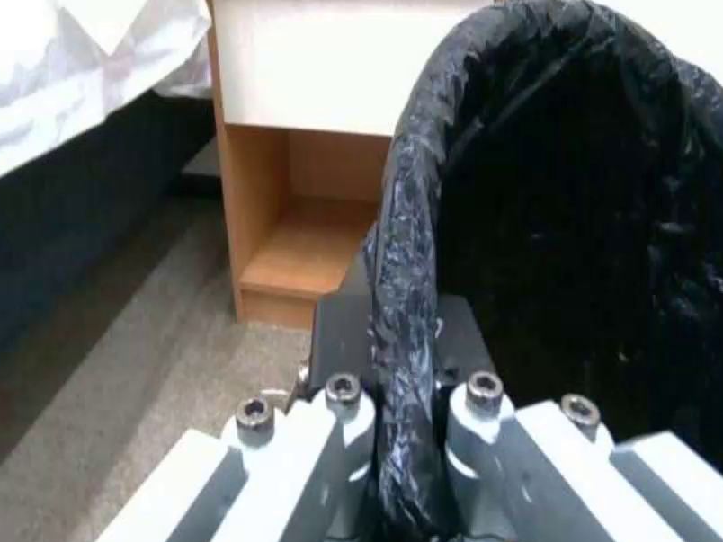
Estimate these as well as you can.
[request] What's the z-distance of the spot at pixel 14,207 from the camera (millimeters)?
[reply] 420 millimeters
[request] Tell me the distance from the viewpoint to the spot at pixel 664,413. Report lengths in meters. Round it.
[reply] 0.22 meters
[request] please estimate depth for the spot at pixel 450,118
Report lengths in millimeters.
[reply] 127 millimeters
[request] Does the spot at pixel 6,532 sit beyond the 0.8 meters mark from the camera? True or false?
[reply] false
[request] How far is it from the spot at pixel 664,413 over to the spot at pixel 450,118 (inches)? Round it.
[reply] 7 inches
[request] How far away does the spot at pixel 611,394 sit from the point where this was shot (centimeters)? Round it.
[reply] 23 centimeters
